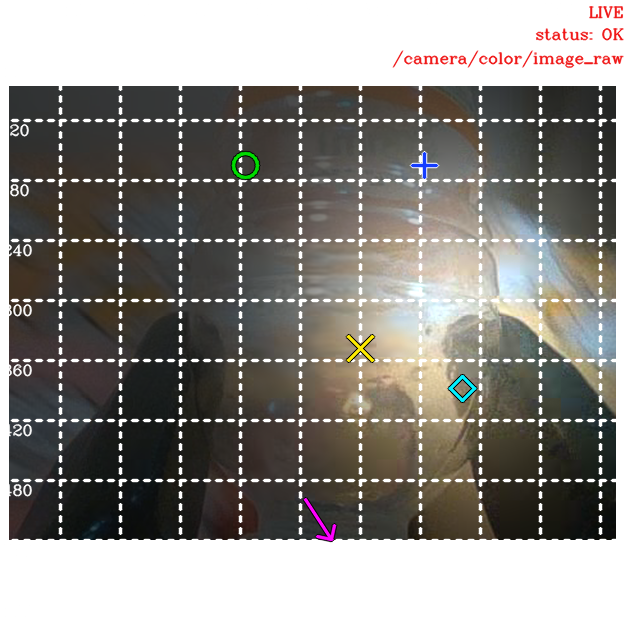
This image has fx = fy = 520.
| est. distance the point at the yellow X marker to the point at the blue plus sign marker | 3.0 cm. |
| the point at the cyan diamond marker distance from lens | 8.3 cm. |
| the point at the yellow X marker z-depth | 7.8 cm. |
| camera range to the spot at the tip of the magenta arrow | 8.2 cm. |
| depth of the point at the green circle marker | 8.6 cm. |
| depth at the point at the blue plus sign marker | 8.2 cm. |
